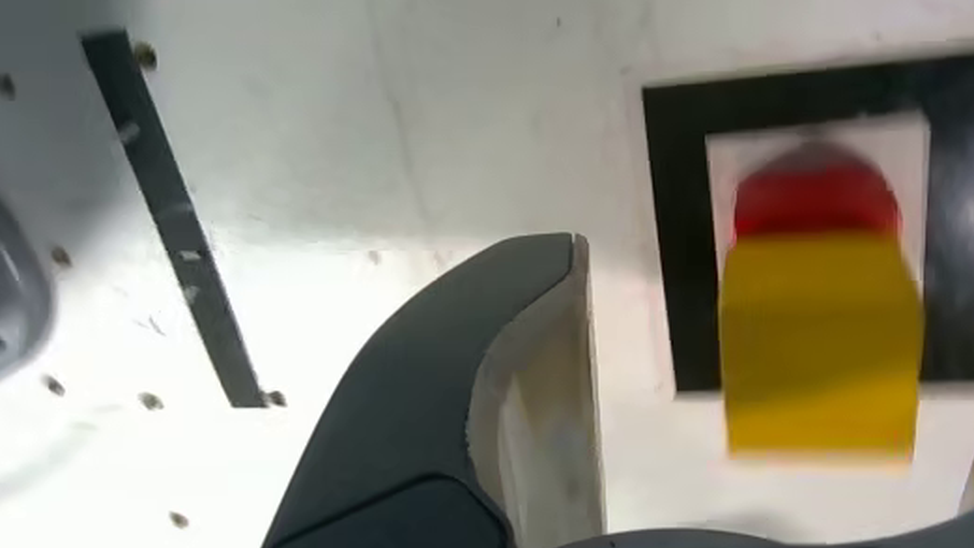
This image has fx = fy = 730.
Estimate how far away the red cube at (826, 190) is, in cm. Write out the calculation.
Physical size ≈ 4.1 cm
Edge pixels: (735, 194), (892, 188)
Size in the image = √((892 - 735)² + (194 - 188)²) = 157 px
Depth = focal length · physical size / size in the image = 730 · 4.1 / 157 = 19.1 cm
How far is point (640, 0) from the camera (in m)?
0.205
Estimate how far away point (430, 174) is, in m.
0.242
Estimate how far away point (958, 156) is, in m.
0.204
